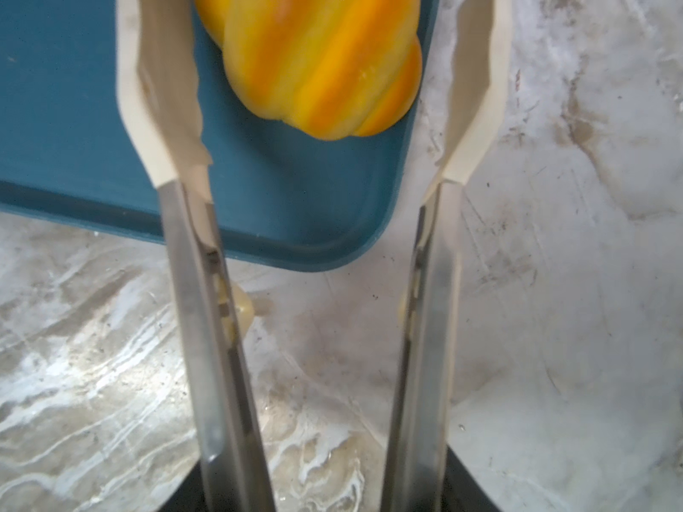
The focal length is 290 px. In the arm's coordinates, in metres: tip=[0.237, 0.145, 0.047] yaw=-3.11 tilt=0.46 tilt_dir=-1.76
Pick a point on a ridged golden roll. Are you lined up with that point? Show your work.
Ridged golden roll: at (314, 66)
Where the gripper would land: (316, 371)
Error right in the picture ≈ -0.003 m
Error up in the picture ≈ 0.105 m
Picture right, in the arm's axes = (cos(yaw), sin(yaw)) = (cos(-3.11), sin(-3.11)) = (-1.000, -0.032)
Picture up, in the arm's axes = (-sin(yaw), cos(yaw)) = (0.032, -1.000)
Move = error right * picture right + error up * picture up = -0.003 * (-1.000, -0.032) + 0.105 * (0.032, -1.000) = (0.006, -0.105) m
Target = tip + move = (0.237, 0.145) + (0.006, -0.105) = (0.243, 0.040) m
Length of the move = sqrt(0.006^2 + (-0.105)^2) = 0.105 m
Lined up (within 0.02 m)? 0.105 >= 0.02, so no
